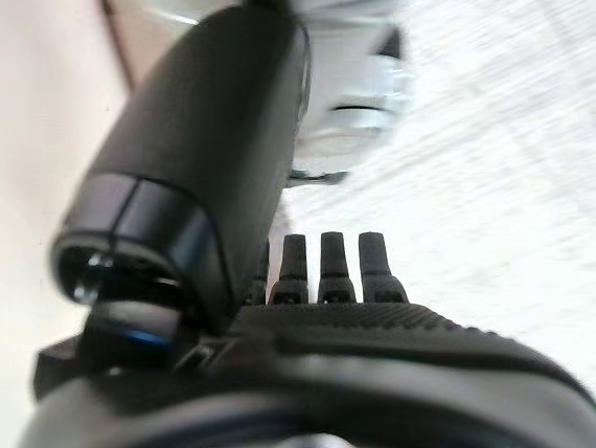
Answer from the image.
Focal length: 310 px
distance camera to the spot at pixel (x=494, y=75) - 64.9 cm
distance from the spot at pixel (x=399, y=187) to the spot at pixel (x=443, y=260) - 17.6 cm
depth at the spot at pixel (x=464, y=26) - 64.8 cm
the spot at pixel (x=56, y=214) z distance from camera - 23.2 cm
measured depth of the spot at pixel (x=574, y=31) - 63.4 cm
